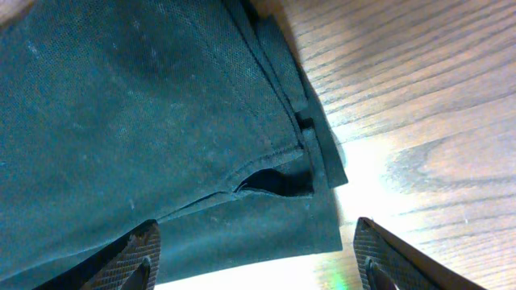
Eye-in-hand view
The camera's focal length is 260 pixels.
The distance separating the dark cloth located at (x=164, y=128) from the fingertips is 7.6 cm.
